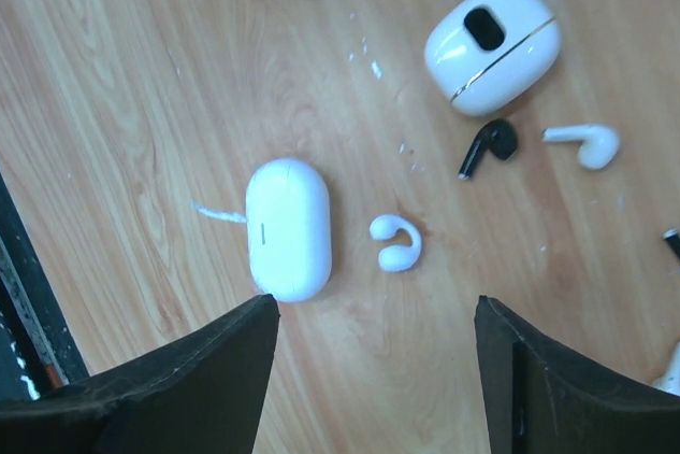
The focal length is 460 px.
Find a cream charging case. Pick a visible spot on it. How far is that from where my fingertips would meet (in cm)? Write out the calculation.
Where the fingertips would meet: pixel (370, 310), depth ≈ 14.9 cm
Cream charging case: pixel (287, 198), depth ≈ 20.8 cm
Forward = object depth − fingertip depth = 20.8 − 14.9 = 5.9 cm
Right of the fingertips ≈ -4.0 cm
Down from the fingertips ≈ -4.3 cm
Straight-line distance = √(forward² + right² + down²) = √(5.9² + (-4.0)² + (-4.3)²) = 8.3 cm
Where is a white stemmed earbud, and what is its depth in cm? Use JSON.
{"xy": [398, 257], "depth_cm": 21.6}
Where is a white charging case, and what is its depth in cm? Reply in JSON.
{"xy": [492, 46], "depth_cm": 18.7}
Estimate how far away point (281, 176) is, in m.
0.21
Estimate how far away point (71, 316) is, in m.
0.26
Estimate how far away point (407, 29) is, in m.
0.21
